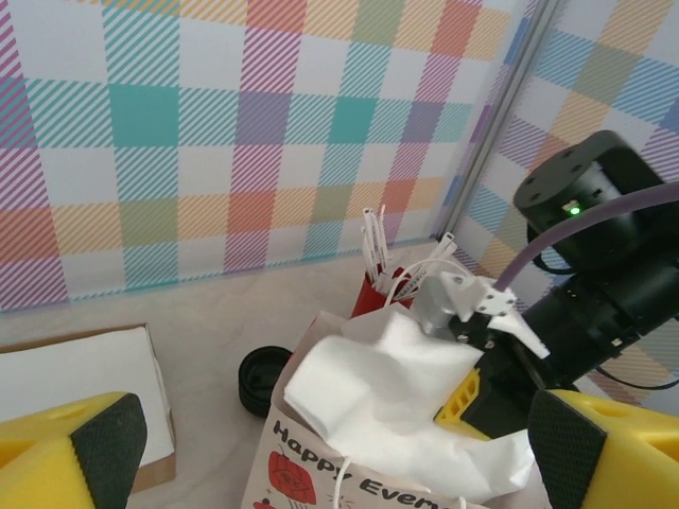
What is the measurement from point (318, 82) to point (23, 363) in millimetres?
573

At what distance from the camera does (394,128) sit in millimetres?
821

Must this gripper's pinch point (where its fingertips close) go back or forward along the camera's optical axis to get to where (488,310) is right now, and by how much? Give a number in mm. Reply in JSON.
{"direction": "forward", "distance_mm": 152}

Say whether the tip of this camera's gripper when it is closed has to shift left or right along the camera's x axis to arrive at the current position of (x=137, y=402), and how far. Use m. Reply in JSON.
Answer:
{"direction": "left", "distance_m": 0.044}

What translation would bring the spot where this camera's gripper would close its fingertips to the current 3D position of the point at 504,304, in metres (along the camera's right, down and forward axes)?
(0.100, -0.006, 0.153)

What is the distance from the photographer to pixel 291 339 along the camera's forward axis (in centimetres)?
70.4

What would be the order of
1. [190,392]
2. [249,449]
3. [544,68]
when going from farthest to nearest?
[544,68], [190,392], [249,449]

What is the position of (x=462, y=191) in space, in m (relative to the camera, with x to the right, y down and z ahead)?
(0.321, -0.161, 1.039)

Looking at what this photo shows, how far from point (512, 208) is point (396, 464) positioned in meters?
0.79

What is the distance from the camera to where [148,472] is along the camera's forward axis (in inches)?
17.78

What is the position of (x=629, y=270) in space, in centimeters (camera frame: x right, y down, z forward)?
(18.5, 0.9, 25.7)

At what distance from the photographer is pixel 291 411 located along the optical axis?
30.3cm

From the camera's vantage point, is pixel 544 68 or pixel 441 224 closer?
pixel 544 68

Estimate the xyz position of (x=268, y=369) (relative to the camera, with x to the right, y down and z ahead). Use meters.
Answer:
(-0.092, 0.162, 0.595)

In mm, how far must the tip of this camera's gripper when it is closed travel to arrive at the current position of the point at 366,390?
223

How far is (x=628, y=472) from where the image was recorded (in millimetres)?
64

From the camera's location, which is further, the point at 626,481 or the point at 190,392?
the point at 190,392

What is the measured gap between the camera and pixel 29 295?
642 millimetres

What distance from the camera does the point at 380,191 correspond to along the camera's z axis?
0.91 m

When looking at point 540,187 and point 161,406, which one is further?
point 161,406

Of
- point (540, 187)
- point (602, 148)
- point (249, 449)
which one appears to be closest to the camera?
point (602, 148)

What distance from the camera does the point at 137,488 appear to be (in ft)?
1.51

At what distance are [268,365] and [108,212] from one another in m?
0.34

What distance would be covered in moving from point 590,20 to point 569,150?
2.318 ft

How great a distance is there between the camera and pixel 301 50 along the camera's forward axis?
63.1 cm

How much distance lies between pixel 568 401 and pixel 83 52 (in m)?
0.61

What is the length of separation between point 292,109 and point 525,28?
0.53m
